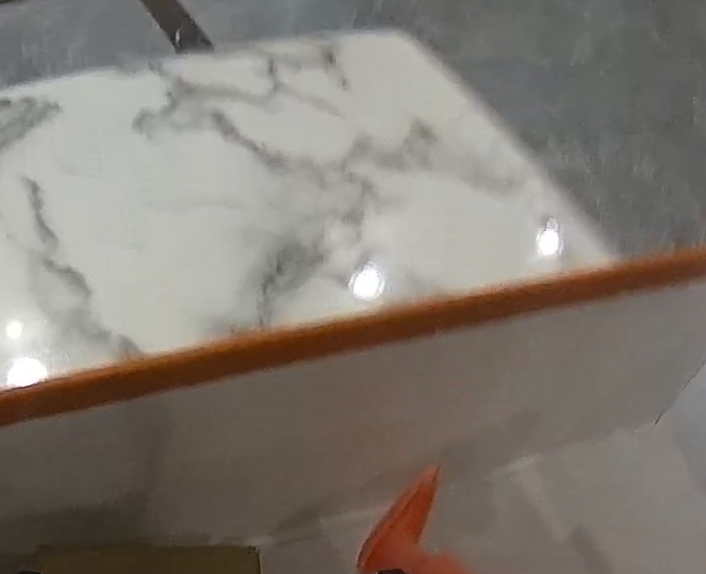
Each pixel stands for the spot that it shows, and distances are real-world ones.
Report the point-to-point distance between pixel (72, 123) and pixel (628, 519). -> 324 mm
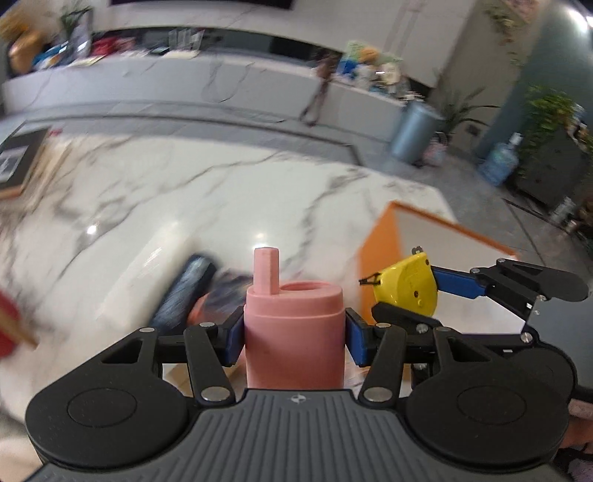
Report the point-to-point distance between pixel (161, 68) and pixel (126, 327). -> 1661 mm
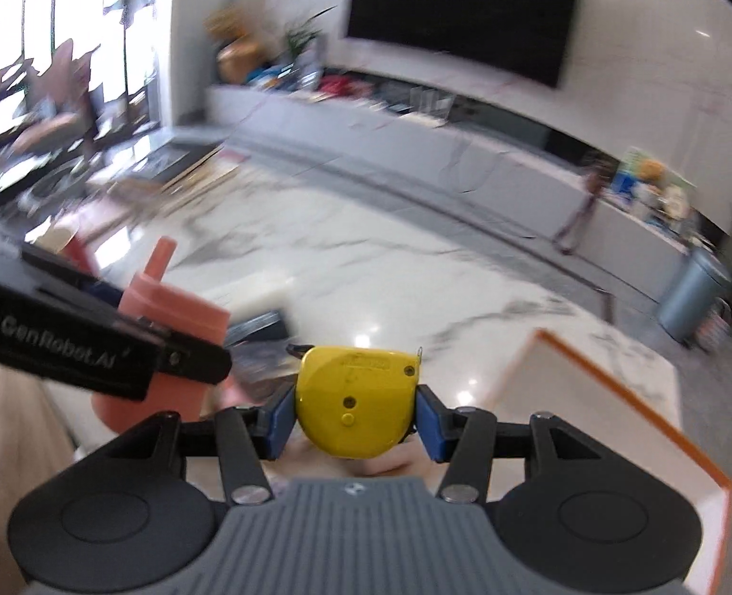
Report the point-to-point distance between pixel (127, 231) and pixel (70, 169). -> 1681 mm
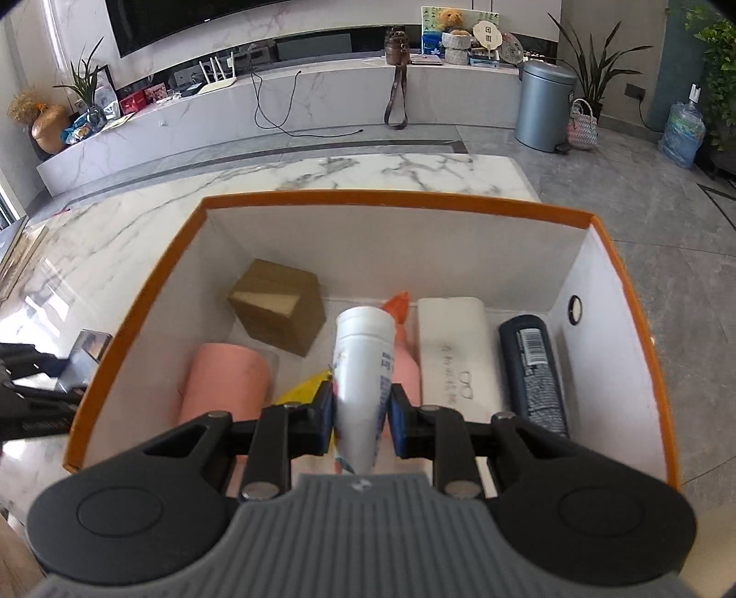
Report the point-to-point distance between pixel (459, 74) and pixel (603, 141). -> 916 mm
